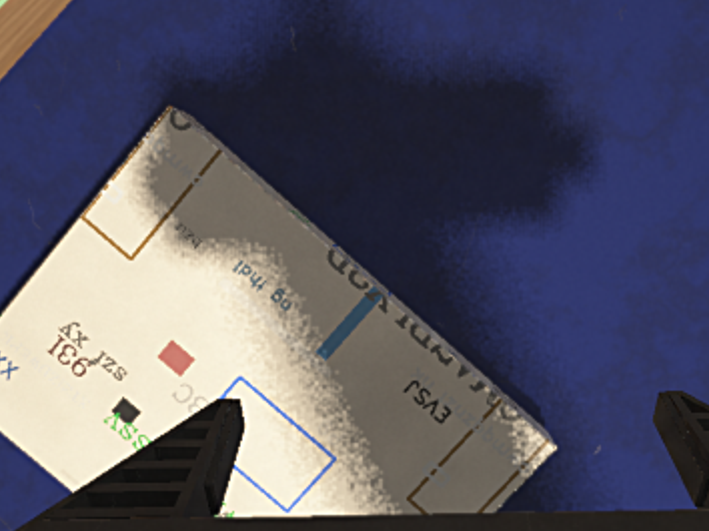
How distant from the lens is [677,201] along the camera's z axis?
275 mm

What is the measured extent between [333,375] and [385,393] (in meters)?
0.023

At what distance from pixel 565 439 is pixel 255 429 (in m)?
0.136

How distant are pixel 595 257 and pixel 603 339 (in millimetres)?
36

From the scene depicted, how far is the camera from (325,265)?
0.880 feet

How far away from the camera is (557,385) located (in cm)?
28.4

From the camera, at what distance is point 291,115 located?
291mm

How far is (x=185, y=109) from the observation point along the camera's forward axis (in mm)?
296

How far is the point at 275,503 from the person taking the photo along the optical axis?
0.276 metres

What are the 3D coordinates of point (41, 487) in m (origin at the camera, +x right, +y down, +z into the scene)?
(-0.145, 0.103, 0.313)

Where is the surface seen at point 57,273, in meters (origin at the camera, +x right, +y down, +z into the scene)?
(-0.120, 0.004, 0.281)

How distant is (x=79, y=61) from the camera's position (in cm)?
30.0

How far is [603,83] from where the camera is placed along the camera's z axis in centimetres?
27.6

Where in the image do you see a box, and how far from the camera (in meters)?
(253, 327), 0.273 meters
